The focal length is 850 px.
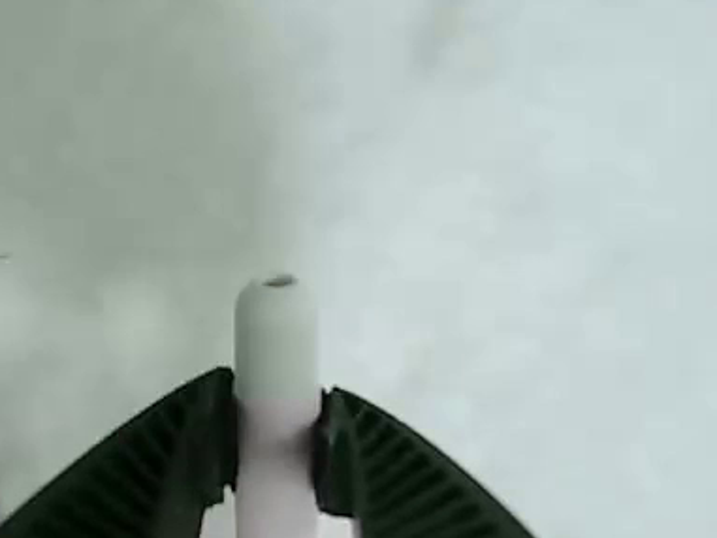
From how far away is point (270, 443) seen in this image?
0.415ft

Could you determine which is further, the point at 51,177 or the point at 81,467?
the point at 51,177

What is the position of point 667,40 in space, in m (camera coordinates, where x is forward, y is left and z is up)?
(0.168, -0.059, 0.044)

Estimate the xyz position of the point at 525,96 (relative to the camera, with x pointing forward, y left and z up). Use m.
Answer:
(0.164, -0.032, 0.033)

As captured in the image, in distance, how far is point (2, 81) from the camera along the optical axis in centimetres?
14.4

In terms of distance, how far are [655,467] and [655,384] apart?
19 mm

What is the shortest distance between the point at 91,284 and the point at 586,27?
0.104 metres

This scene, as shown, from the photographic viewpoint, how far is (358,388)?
0.552 feet

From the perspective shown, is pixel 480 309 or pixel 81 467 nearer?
pixel 81 467

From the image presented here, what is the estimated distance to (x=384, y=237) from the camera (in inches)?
6.45

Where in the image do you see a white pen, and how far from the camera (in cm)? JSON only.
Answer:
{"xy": [275, 345], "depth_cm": 12.3}

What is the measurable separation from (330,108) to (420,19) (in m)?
0.023

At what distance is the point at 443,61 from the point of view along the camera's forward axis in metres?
0.159

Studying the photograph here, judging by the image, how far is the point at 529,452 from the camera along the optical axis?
17.9cm

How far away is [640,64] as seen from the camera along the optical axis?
168 millimetres

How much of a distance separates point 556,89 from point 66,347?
0.104 m

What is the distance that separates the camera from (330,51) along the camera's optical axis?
15.5 centimetres

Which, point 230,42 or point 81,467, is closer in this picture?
point 81,467
